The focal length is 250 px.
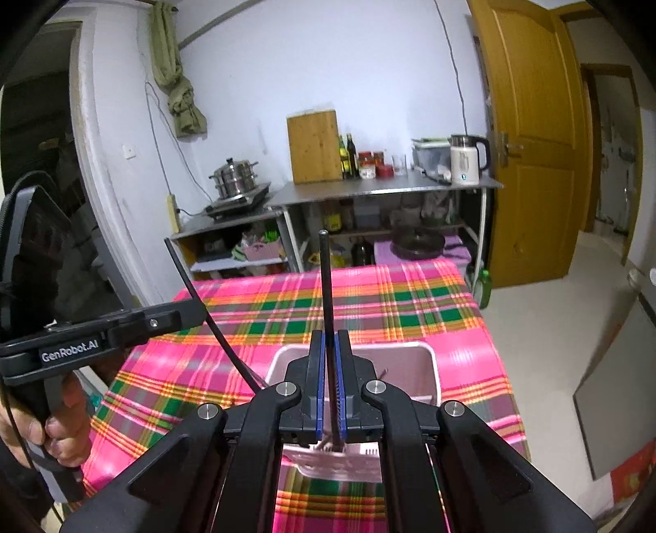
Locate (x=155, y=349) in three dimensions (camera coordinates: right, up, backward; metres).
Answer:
(-0.394, -0.168, -0.465)

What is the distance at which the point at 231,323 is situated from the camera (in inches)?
20.01

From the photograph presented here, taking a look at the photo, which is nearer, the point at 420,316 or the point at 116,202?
the point at 420,316

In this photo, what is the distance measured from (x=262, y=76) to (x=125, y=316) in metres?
1.713

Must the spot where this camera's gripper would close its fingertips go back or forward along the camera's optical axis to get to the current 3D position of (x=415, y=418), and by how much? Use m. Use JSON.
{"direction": "back", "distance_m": 0.066}

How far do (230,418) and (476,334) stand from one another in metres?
0.407

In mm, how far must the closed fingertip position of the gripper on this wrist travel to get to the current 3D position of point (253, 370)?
315

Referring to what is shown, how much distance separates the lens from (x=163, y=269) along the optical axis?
1264 millimetres

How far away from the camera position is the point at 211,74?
3.819 feet

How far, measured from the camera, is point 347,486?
21.3cm

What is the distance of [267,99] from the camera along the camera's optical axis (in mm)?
1284

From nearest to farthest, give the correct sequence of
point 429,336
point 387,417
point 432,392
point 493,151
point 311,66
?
point 387,417, point 432,392, point 429,336, point 493,151, point 311,66

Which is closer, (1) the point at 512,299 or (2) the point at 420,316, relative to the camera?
(2) the point at 420,316

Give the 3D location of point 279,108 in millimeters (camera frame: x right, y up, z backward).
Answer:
(-297, 1049, -1317)

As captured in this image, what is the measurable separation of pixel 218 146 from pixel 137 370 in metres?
1.564

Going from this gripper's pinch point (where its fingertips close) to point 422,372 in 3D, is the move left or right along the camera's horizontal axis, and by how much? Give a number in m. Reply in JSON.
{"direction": "right", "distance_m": 0.090}

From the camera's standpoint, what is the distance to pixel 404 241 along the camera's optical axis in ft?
4.376

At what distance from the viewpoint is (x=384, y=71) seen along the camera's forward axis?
3.645ft

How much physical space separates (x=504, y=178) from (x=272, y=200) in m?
1.256

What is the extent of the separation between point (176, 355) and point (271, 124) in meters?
1.470

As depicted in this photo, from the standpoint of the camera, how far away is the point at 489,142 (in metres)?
0.994

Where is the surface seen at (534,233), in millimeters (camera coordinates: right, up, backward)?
(1276, 258, -1149)

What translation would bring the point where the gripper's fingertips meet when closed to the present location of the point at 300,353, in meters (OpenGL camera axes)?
(-0.027, -0.041, -0.115)

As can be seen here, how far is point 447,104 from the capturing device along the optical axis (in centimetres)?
115.2

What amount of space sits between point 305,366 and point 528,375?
1.323m

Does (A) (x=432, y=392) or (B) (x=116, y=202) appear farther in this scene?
(B) (x=116, y=202)

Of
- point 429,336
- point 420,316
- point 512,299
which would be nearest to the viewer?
point 429,336
